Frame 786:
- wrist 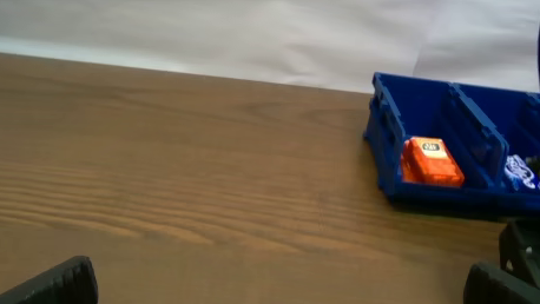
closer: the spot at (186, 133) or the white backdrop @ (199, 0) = spot at (186, 133)
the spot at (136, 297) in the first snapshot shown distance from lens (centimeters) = 27
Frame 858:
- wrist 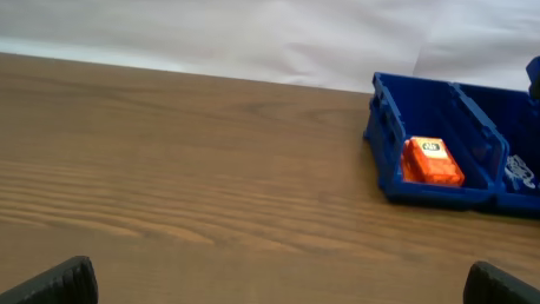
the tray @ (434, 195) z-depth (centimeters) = 37
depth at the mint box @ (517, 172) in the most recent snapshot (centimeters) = 42
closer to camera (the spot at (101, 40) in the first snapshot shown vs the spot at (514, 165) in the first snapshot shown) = spot at (514, 165) in the first snapshot shown
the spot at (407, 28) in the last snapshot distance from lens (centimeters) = 57
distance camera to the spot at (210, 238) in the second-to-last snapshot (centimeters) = 33
